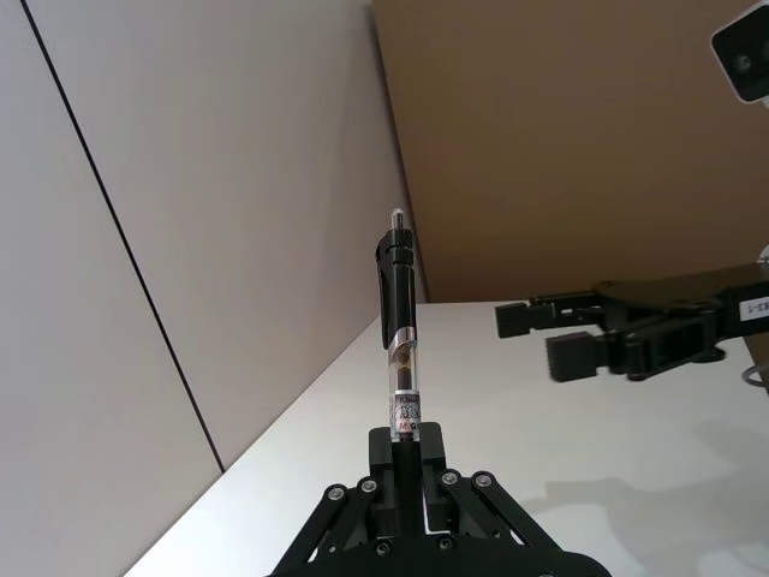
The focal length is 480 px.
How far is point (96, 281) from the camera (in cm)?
39.7
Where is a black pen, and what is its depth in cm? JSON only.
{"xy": [397, 245], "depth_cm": 19.7}
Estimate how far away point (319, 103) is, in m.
0.683
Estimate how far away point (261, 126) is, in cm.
57.7
